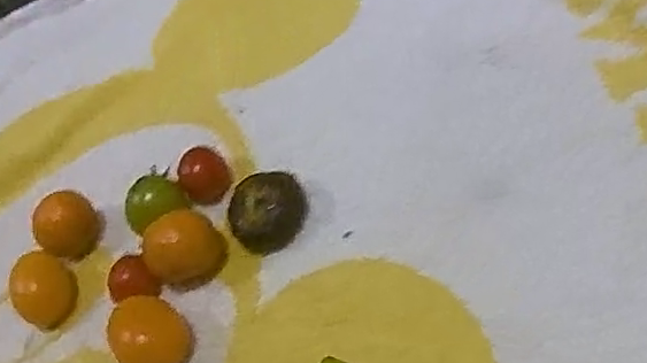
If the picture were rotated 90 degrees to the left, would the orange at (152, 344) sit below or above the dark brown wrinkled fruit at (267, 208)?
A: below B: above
A
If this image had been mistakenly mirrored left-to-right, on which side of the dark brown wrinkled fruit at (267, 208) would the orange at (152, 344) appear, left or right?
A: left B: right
B
